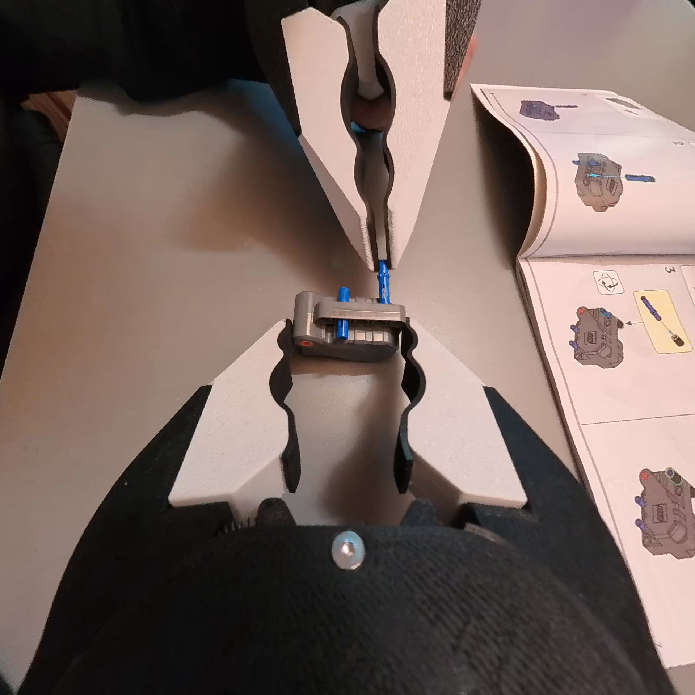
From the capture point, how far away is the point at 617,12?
294 mm

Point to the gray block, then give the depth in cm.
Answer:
[348, 331], 13.1 cm

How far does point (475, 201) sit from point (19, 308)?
0.289m

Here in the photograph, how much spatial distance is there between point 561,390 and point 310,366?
0.136 metres

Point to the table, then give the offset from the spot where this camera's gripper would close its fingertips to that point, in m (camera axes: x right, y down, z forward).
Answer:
[150,263], offset (-0.116, -0.035, 0.019)

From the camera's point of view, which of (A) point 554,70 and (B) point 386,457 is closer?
(B) point 386,457

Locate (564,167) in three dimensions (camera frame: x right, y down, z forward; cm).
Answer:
(12.0, -10.0, 16.2)

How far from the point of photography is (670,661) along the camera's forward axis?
0.394ft

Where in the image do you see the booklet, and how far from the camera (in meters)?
(620, 300), 0.178 meters

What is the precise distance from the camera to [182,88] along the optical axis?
0.720 feet

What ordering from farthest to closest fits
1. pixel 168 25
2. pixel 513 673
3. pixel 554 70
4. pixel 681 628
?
pixel 554 70 > pixel 168 25 > pixel 681 628 > pixel 513 673

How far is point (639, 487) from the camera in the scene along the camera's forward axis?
14.3 centimetres

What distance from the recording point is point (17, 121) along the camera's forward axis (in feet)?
0.655

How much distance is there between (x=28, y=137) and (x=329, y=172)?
23.3 cm

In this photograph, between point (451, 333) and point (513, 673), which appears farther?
point (451, 333)

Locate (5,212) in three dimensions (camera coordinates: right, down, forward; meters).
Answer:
(-0.196, -0.077, 0.167)

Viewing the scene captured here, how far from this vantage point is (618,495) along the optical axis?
5.57 inches

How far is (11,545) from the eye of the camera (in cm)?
12.3

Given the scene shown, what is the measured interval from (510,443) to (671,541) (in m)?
0.143

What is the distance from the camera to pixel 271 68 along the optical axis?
0.392 ft
